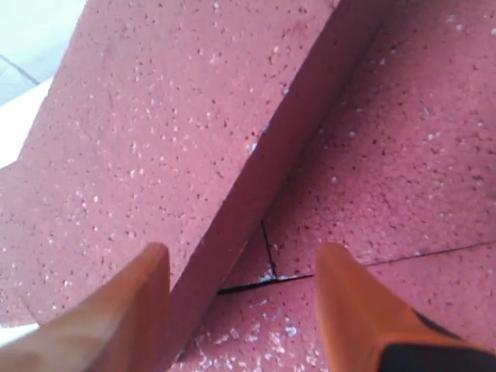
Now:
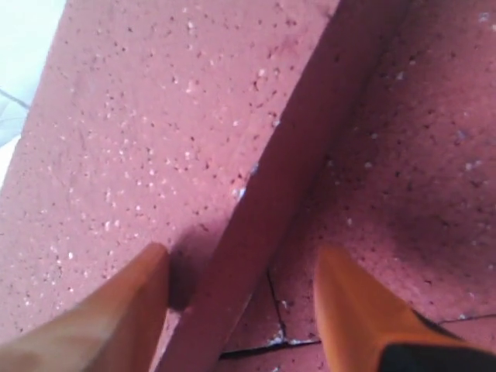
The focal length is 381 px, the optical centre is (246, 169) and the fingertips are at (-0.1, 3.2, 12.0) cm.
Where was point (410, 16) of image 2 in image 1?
[394, 13]
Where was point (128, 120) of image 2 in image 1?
[155, 83]
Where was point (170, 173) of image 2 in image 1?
[192, 130]
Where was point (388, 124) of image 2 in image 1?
[370, 101]
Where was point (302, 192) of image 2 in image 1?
[296, 154]
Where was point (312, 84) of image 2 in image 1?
[316, 61]
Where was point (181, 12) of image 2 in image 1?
out of view
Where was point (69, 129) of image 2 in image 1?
[98, 89]
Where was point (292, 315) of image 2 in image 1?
[281, 256]
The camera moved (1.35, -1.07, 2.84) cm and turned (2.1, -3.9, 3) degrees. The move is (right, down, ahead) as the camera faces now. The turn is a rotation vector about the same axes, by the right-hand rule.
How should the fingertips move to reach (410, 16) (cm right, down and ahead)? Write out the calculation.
Same point in image 1: (394, 13)
Lens distortion: small
Corrected for the turn = (394, 13) rotated by (-2.1, 3.9, -3) degrees = (414, 17)
Disparity in x = 414 − 410 = 4 px, too small to triangulate
Depth ≈ 13.6 cm
Right of the camera = (x − centre x) × depth ÷ focal length = (410 − 246) × 13.6 ÷ 381 = 5.9 cm
Down from the camera = (y − centre y) × depth ÷ focal length = (16 − 169) × 13.6 ÷ 381 = -5.5 cm
Offset = (right, down, depth) − fingertips = (5.9, -5.5, 13.6) − (-0.1, 3.2, 12.0) = (6.0, -8.7, 1.6) cm
If I closed now, would that point be between the fingertips? no
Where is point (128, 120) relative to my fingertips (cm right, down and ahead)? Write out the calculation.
Same point in image 1: (155, 83)
Lens distortion: small
Corrected for the turn = (155, 83) rotated by (-2.1, 3.9, -3) degrees = (179, 103)
Disparity in x = 179 − 128 = 51 px
Pixels from centre = 179 − 246 = -67 px
Depth = (focal length × move right − pixels from centre × move ahead) ÷ disparity = (381 × 1.35 − (-67) × 2.84) ÷ 51 = (514.35 − (-190.28)) ÷ 51 = 704.63 ÷ 51 = 13.8 cm
Right of the camera = (x − centre x) × depth ÷ focal length = (128 − 246) × 13.8 ÷ 381 = -4.3 cm
Down from the camera = (y − centre y) × depth ÷ focal length = (120 − 169) × 13.8 ÷ 381 = -1.8 cm
Offset = (right, down, depth) − fingertips = (-4.3, -1.8, 13.8) − (-0.1, 3.2, 12.0) = (-4.2, -5.0, 1.8) cm
If I closed now, would that point be between the fingertips? no
